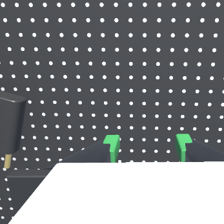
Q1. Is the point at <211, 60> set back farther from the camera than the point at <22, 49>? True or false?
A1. false

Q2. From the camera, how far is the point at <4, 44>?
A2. Somewhere near 17.2 centimetres.

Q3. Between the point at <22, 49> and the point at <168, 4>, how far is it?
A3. roughly 11.3 centimetres

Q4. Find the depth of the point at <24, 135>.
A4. 19.1 centimetres.

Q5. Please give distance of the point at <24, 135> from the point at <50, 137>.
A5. Close to 2.3 centimetres.

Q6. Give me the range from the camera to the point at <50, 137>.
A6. Looks like 18.8 centimetres.

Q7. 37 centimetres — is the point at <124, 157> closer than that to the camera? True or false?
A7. true

